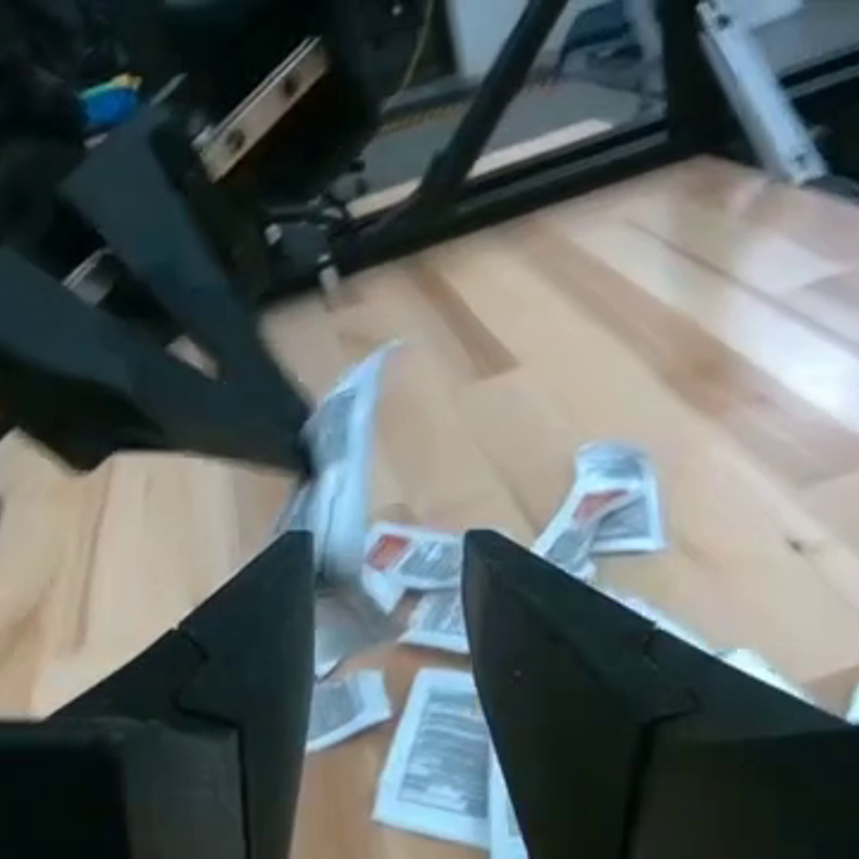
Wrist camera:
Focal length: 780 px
> Depth reading at the white packet @ (430, 790)? Roughly is fine.
233 mm
> If the end effector should aim straight at the white packet @ (430, 790), what in-plane move is needed? Roughly is fine.
right 22 mm, down 125 mm
